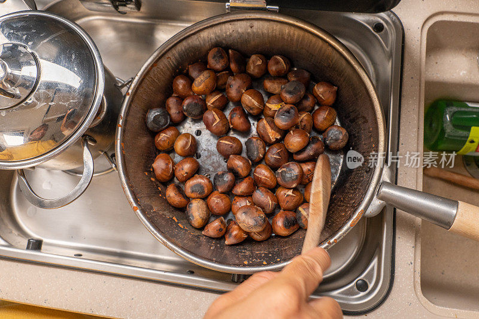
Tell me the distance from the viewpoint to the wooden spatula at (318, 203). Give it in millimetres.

roughly 384 millimetres

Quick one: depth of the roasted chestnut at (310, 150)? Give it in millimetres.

roughly 448 millimetres

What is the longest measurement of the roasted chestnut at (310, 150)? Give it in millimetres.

roughly 37 millimetres

